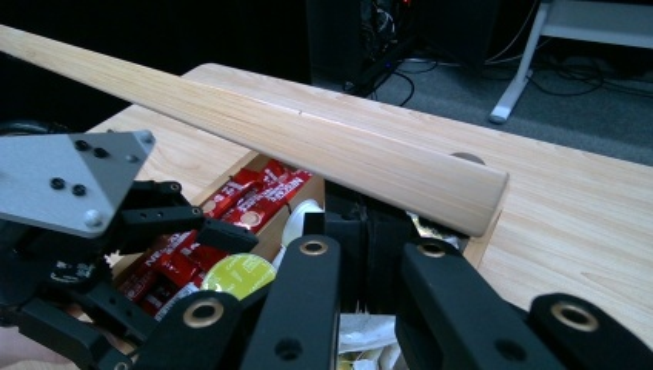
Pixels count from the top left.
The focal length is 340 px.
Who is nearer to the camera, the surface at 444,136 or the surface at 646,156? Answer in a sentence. Comparing the surface at 444,136 with the surface at 646,156, the nearer to the camera is the surface at 444,136.
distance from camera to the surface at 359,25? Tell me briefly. The surface at 359,25 sits 150.0 centimeters from the camera.
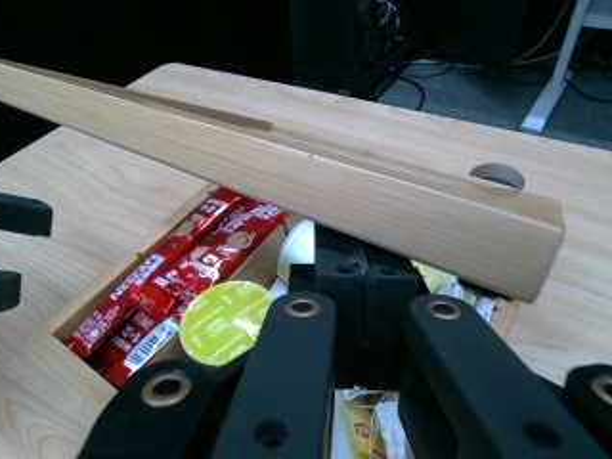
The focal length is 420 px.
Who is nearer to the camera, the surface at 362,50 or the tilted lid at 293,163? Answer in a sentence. Comparing the surface at 362,50 with the tilted lid at 293,163, the nearer to the camera is the tilted lid at 293,163.
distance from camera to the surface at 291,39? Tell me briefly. The surface at 291,39 sits 152.1 centimeters from the camera.
